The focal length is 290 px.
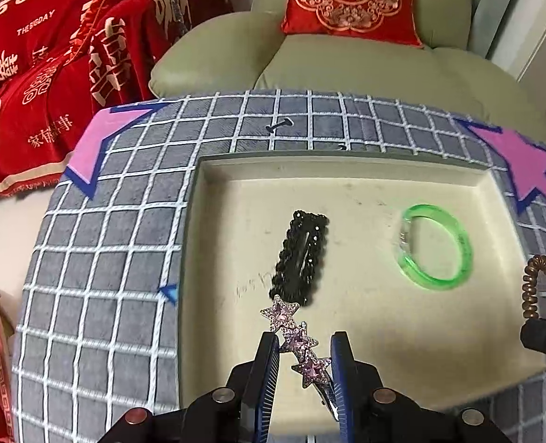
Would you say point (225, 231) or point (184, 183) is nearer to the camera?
point (225, 231)

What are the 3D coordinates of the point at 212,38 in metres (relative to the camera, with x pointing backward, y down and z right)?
(-0.578, -0.437, -0.153)

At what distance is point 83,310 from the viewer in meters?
0.21

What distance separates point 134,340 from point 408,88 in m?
0.65

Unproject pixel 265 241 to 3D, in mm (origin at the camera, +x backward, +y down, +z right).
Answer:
(-235, 16, -6)

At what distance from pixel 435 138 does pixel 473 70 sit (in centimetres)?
58.3

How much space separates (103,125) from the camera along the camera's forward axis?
0.34 m

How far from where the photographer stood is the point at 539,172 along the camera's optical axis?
0.30 metres

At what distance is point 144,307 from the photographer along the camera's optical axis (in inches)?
8.31

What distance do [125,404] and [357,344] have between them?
0.19 metres

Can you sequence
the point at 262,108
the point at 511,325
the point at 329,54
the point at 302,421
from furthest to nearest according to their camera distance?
the point at 329,54 → the point at 262,108 → the point at 511,325 → the point at 302,421

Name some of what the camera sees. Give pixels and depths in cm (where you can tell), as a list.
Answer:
- cloth [114,274]: 22.6 cm
- black hair clip [300,257]: 21.7 cm
- cream tray [227,171]: 25.9 cm
- green bangle [435,246]
- hair tie [545,288]
- purple star hair clip [299,342]: 12.8 cm

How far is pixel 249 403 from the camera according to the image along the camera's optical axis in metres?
0.07

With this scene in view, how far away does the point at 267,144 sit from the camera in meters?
0.30

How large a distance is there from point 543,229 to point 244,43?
2.228 feet

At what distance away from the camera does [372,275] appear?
0.709ft

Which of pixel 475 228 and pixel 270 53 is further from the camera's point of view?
pixel 270 53

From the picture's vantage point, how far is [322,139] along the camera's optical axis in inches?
11.83
